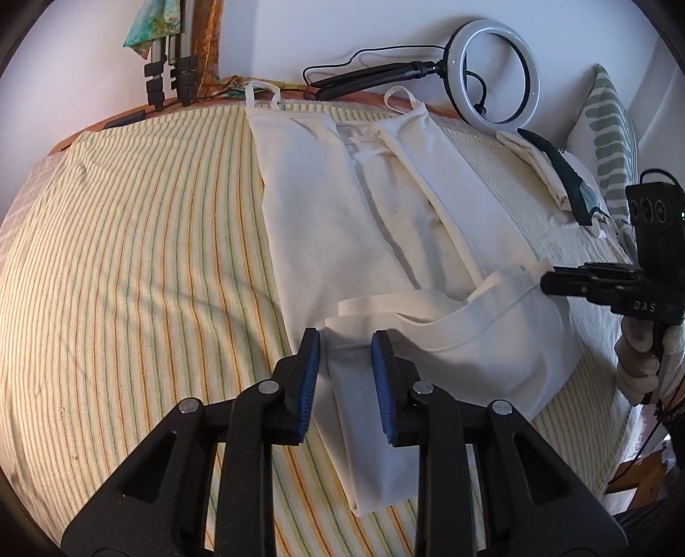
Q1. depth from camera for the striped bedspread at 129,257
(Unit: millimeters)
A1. 131 mm.

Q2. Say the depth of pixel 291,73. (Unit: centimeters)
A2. 32.3 cm.

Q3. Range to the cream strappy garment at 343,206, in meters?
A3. 0.179 m.

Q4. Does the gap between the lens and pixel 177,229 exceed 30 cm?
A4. No.

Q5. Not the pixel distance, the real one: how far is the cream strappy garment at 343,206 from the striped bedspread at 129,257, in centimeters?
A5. 15.2 cm.

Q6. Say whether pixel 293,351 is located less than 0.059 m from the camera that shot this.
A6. No.

